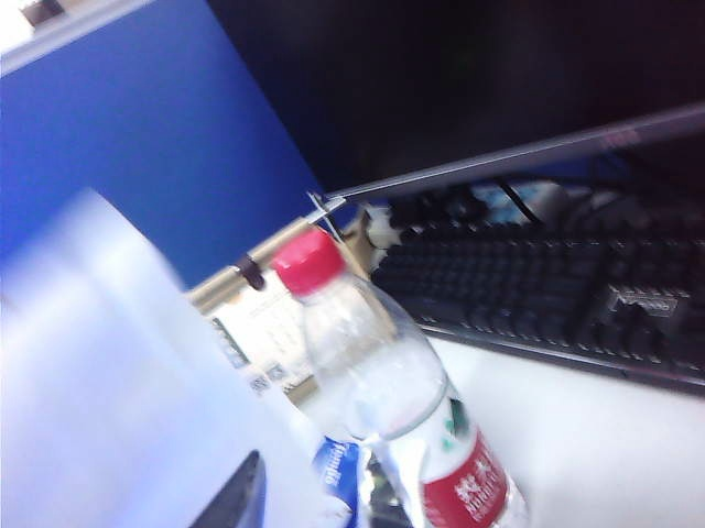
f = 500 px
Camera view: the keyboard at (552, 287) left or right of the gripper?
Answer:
In the photo, the keyboard at (552, 287) is found to the right of the gripper.
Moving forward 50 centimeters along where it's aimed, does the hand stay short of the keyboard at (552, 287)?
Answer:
No.
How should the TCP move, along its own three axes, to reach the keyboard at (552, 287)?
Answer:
In the gripper's own frame, the offset from the fingertips to the keyboard at (552, 287) is 16.1 centimeters right, 15.0 centimeters down and 28.0 centimeters forward.
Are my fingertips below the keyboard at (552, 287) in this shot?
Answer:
Yes.
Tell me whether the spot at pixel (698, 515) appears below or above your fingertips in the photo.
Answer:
The spot at pixel (698, 515) appears below the fingertips in the photo.
